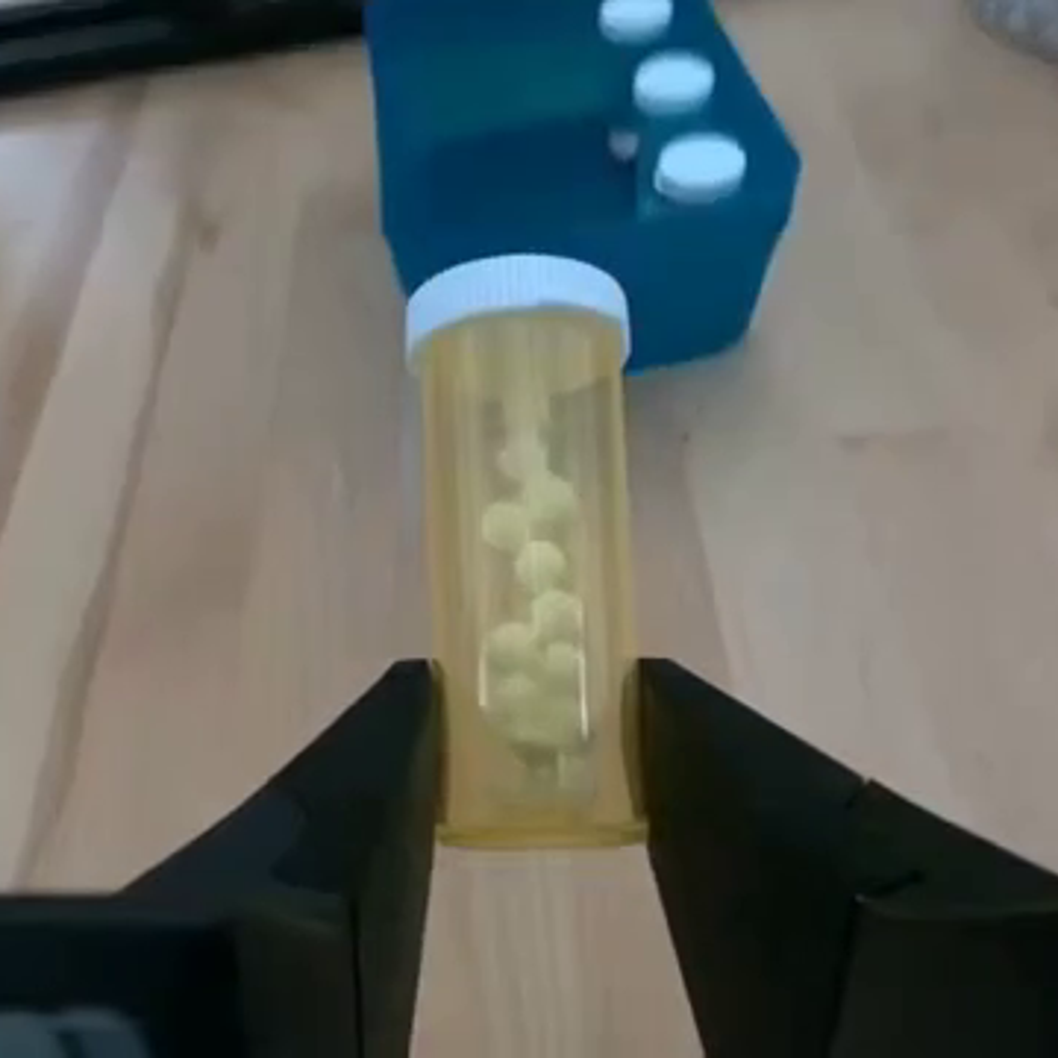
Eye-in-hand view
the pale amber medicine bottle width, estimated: 21 mm
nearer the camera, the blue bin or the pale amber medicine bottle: the pale amber medicine bottle
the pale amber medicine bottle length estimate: 63 mm
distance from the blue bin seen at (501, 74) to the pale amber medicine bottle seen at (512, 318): 350 mm
